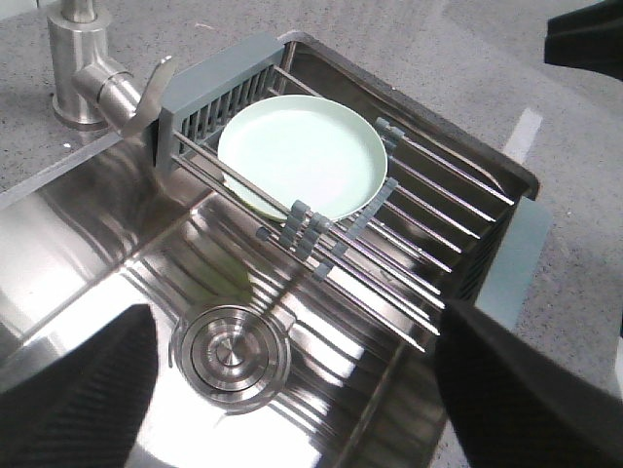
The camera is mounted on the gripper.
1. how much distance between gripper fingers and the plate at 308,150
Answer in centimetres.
around 44.4 cm
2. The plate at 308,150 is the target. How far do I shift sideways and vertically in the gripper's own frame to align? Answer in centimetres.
1.9 cm right, 6.5 cm down
